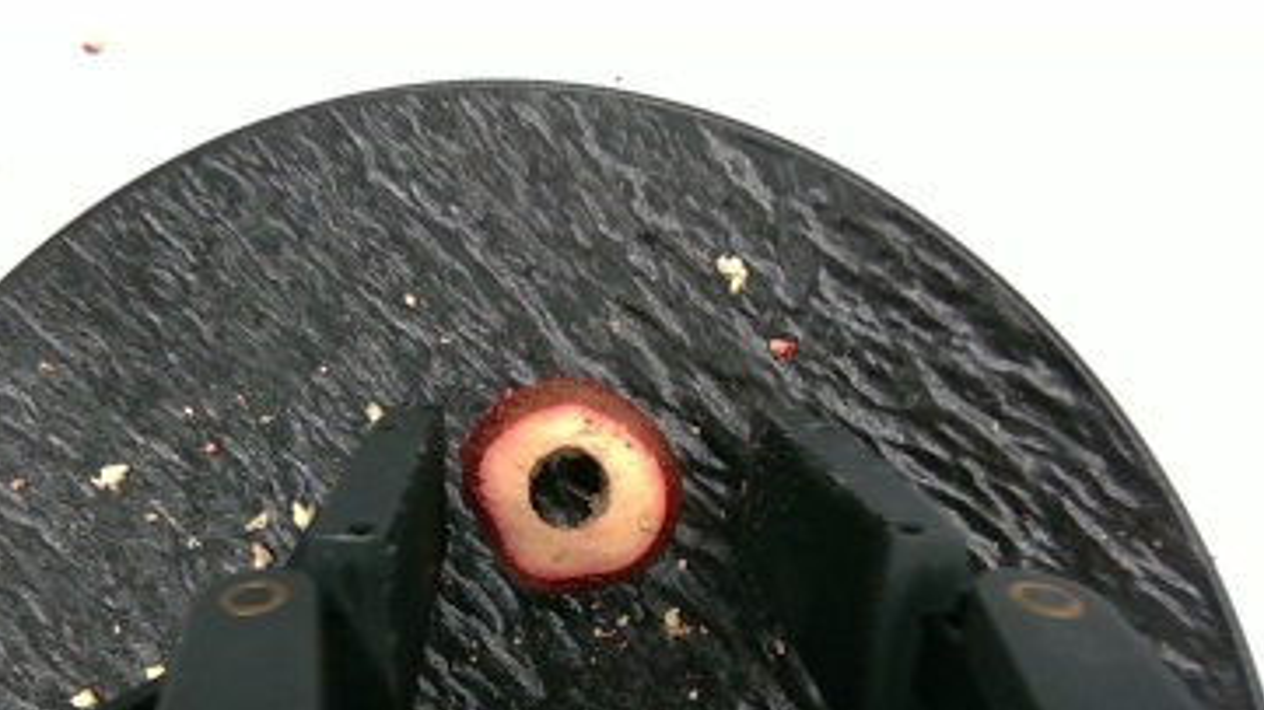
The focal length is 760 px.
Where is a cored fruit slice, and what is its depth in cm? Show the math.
Location: (572, 487)
Opposite edges: (525, 385), (621, 576)
Span in pixels = sqrt((621 - 525)**2 + (576 - 385)**2) = 214 px
True span ~ 2.9 cm
Distance from the camera = focal length * true span / span in pixels = 760 * 2.9 / 214 = 10.3 cm
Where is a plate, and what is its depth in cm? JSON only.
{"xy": [141, 337], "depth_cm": 12.3}
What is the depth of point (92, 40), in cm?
15.2
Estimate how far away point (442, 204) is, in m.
0.121
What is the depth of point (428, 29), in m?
0.146
